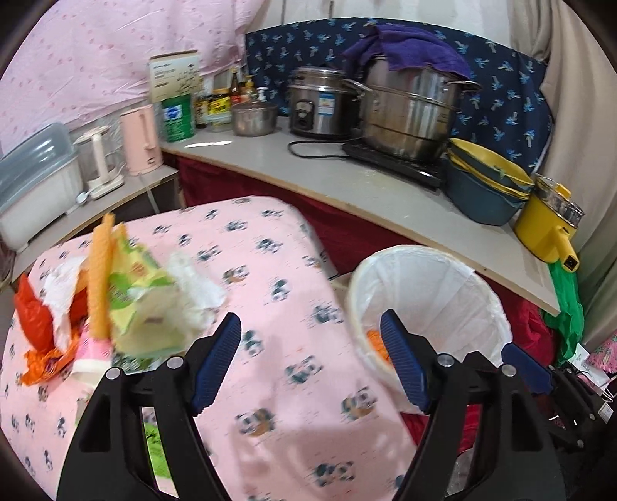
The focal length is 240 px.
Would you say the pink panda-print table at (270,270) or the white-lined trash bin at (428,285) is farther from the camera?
It would be the white-lined trash bin.
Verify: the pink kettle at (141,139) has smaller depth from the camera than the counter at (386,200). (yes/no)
No
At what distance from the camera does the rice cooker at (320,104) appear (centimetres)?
It's about 66.0 cm away.
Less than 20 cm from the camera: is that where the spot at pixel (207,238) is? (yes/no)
No
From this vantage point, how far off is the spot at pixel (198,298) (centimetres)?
25.6 cm from the camera.
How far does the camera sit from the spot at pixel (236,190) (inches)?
Roughly 25.5 in.
